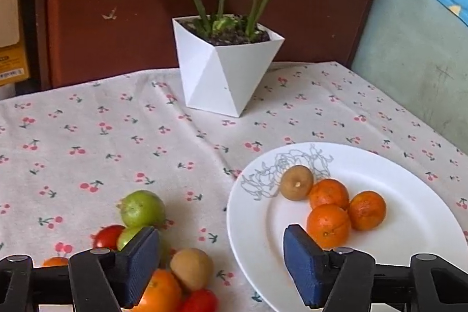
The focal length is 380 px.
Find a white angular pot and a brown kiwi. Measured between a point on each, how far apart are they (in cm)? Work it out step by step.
White angular pot: at (225, 73), depth ≈ 35.3 cm
Brown kiwi: at (191, 268), depth ≈ 21.9 cm
Difference across the image ≈ 14.1 cm
Depth difference = 35.3 - 21.9 = 13.4 cm
Total distance = sqrt(difference across the image^2 + depth difference^2) = sqrt(14.1^2 + 13.4^2) = 19.5 cm
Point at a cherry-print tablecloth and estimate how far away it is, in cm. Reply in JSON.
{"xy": [19, 157], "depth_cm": 29.2}
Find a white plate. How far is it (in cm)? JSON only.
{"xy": [415, 228], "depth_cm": 29.2}
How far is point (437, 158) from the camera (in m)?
0.39
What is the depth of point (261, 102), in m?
0.44
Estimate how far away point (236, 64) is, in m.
0.35
